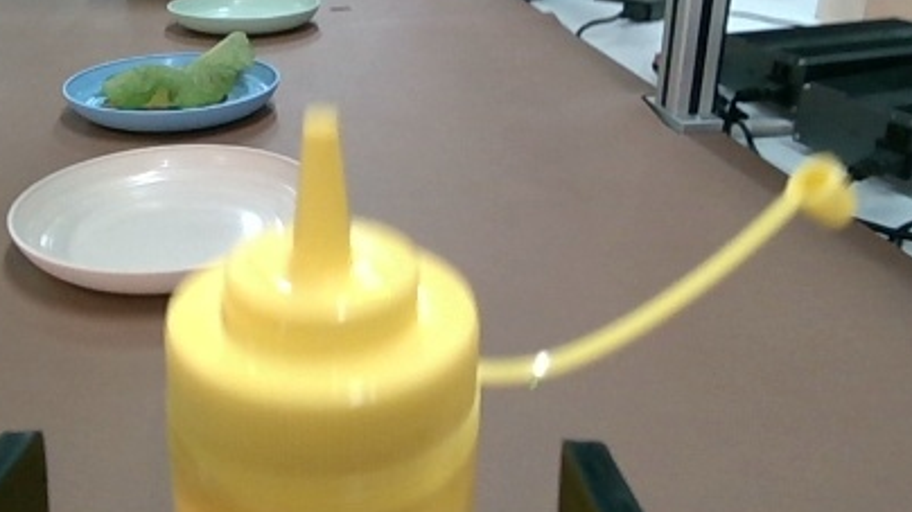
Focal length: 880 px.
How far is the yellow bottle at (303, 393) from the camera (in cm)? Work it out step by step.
Real size ~ 5.6 cm
Endpoints: (168, 393), (477, 393)
Apparent size = 477 - 168 = 309 px
Depth = focal length * real size / apparent size = 880 * 5.6 / 309 = 15.9 cm
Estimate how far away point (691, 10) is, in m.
0.75
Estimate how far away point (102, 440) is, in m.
0.38
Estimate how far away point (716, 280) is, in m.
0.49
